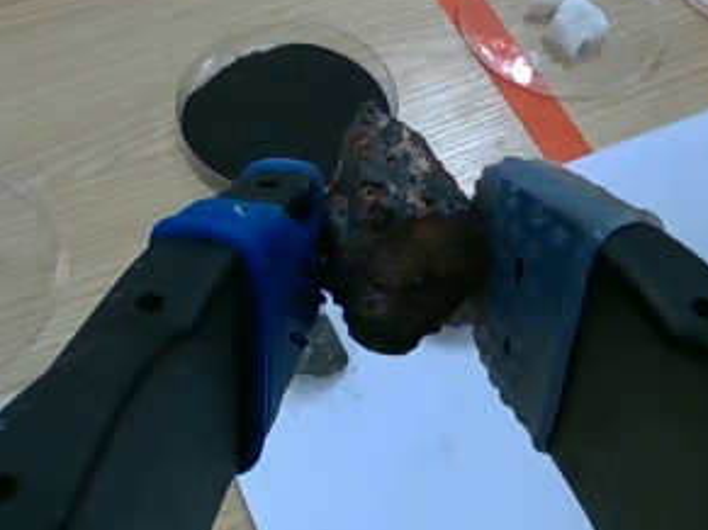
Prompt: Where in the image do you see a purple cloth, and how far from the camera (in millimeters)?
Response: I don't see the purple cloth anywhere in the frame.

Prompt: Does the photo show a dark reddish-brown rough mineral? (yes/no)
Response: Yes

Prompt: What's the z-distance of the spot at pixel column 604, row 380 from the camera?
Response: Around 118mm

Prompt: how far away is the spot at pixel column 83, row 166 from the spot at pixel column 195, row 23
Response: Around 87mm

